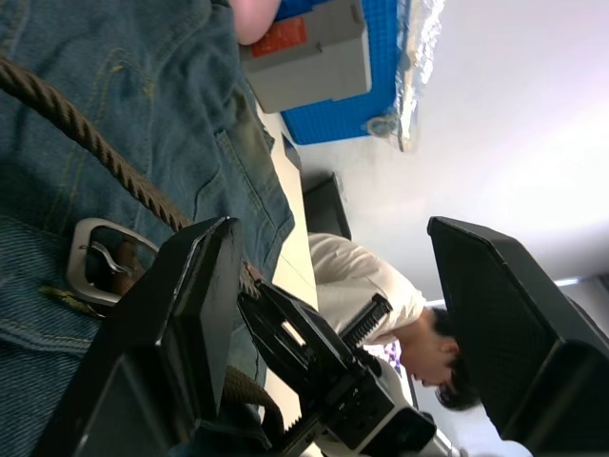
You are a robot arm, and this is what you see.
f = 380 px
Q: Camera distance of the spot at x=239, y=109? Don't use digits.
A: Thirty-three centimetres.
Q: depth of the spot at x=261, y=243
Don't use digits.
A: Thirty-four centimetres.
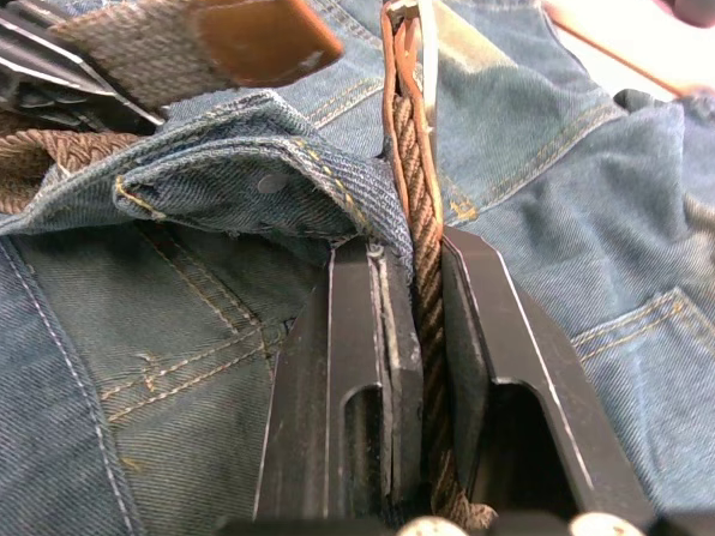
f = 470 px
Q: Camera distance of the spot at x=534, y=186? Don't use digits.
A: Nineteen centimetres.
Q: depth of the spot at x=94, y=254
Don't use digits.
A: Fifteen centimetres.
